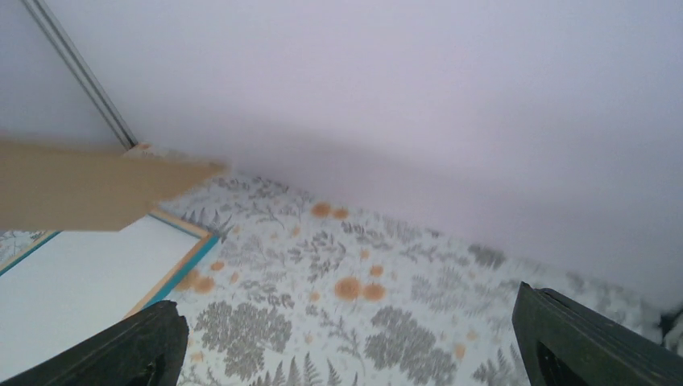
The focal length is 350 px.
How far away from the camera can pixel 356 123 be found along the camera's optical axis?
1.701 feet

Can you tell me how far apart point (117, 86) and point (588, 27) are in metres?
0.909

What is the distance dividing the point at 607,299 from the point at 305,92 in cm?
52.0

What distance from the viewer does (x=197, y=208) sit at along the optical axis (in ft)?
2.325

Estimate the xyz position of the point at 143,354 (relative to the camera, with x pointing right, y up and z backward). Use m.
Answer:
(-0.045, -0.036, -0.077)

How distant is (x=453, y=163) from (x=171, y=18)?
502 millimetres

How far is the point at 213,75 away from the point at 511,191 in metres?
0.520

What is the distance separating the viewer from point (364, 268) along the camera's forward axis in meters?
0.556

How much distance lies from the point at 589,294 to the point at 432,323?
224 mm

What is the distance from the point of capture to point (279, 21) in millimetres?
458

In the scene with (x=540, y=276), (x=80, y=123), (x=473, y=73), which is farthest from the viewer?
(x=80, y=123)

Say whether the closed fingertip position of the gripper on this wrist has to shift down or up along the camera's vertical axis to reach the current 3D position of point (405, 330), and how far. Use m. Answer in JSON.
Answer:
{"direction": "down", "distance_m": 0.152}

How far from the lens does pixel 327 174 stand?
638 mm

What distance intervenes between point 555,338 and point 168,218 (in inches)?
28.80

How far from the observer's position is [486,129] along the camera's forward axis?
0.420m

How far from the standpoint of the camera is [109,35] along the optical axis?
0.678m

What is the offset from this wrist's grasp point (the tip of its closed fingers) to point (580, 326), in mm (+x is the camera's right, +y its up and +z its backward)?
(47, 7, 25)

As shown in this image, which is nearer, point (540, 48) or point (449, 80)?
point (540, 48)

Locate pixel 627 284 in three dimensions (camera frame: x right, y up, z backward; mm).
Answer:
(391, -121, -470)

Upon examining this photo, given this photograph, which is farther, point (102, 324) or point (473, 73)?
point (102, 324)

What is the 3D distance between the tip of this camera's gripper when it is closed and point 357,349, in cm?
40.8

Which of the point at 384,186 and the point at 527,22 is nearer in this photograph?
the point at 527,22

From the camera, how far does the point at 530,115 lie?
38.2 cm

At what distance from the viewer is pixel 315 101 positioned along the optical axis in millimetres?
528

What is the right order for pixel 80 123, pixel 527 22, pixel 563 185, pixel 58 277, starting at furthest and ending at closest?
1. pixel 80 123
2. pixel 58 277
3. pixel 563 185
4. pixel 527 22

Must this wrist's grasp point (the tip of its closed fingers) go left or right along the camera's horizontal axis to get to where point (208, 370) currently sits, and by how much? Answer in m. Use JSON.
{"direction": "left", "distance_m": 0.186}

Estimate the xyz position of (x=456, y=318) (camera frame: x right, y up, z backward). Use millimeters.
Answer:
(157, -171, -478)
